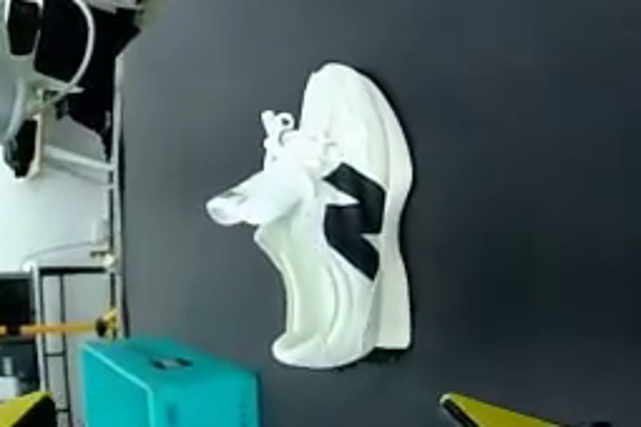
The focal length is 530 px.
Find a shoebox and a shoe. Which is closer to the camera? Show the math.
Shoebox: at (172, 415), depth ~ 63.0 cm
Shoe: at (323, 204), depth ~ 45.8 cm
Compare the depths: 45.8 < 63.0
Closer: shoe
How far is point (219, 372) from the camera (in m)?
0.70
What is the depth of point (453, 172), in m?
0.43
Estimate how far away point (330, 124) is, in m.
0.49
